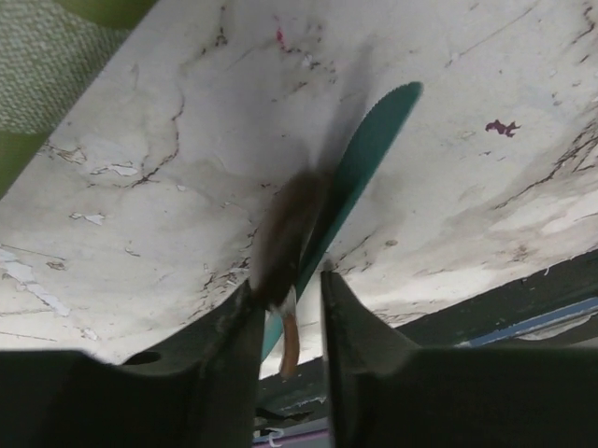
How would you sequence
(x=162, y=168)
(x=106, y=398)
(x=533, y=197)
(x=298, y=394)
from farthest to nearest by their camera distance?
(x=298, y=394)
(x=533, y=197)
(x=162, y=168)
(x=106, y=398)

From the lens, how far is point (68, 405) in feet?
0.104

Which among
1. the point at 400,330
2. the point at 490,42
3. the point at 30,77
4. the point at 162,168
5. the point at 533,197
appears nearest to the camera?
the point at 30,77

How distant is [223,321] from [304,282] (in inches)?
1.82

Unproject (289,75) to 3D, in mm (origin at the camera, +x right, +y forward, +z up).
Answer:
(-2, 83, 30)

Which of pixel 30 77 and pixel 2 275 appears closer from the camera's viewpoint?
pixel 30 77

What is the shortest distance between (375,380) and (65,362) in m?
0.029

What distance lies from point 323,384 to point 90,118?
24.0cm

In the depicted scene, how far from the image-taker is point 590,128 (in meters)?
0.101

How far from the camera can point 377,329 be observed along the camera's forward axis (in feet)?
0.295

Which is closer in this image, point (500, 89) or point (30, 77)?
point (30, 77)

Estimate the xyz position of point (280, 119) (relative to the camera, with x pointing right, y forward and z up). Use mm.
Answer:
(-4, 92, 24)

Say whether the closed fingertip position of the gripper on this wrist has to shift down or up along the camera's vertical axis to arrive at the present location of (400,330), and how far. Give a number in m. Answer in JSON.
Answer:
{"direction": "down", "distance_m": 0.036}

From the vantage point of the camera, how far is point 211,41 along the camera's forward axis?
76 mm

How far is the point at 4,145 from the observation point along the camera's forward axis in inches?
2.60

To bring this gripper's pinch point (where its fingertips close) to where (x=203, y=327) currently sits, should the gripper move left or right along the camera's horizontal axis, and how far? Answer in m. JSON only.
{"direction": "left", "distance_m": 0.020}

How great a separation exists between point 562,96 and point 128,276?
13.9 cm

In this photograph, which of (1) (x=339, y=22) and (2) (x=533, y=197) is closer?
(1) (x=339, y=22)

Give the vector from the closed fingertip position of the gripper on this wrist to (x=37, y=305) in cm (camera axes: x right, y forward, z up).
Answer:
(-9.6, 0.4, -1.0)

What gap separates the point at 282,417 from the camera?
0.339 meters

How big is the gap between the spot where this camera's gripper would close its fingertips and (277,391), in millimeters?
167

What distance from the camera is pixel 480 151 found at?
0.105 meters

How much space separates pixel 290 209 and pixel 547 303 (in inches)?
6.33

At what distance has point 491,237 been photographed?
0.141 m

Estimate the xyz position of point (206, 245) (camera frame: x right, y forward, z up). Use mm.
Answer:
(-29, 131, -7)

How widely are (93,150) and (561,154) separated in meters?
0.121

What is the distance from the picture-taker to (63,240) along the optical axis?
122 mm
